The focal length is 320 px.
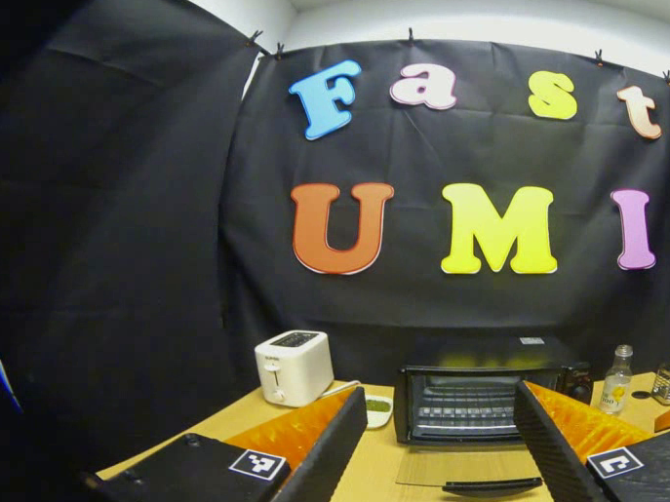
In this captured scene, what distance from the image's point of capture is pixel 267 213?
92.9cm

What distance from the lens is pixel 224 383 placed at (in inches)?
35.07

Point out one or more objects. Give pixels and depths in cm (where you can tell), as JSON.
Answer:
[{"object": "dark door handle", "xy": [492, 486]}, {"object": "electric oven", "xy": [471, 397], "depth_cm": 52.2}, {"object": "clear bottle", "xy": [614, 379]}, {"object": "white toaster", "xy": [293, 366], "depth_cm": 61.9}]

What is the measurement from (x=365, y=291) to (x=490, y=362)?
0.46 meters

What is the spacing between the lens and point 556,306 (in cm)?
67.4

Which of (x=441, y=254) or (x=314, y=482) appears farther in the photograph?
(x=441, y=254)

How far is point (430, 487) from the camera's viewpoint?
1.035 feet

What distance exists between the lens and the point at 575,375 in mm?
323

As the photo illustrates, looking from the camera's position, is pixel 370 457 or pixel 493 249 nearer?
pixel 370 457

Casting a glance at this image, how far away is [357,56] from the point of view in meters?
0.97

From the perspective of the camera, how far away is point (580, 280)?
655 mm

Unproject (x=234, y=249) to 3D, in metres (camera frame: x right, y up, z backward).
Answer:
(-0.314, 0.008, -0.933)

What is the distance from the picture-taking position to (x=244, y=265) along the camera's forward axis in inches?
36.50

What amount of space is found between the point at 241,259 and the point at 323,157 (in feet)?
1.40

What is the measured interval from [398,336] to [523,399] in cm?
72.8

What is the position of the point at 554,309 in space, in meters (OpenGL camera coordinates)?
(0.581, -0.186, -0.675)

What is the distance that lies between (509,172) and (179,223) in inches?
37.93

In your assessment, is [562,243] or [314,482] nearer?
[314,482]
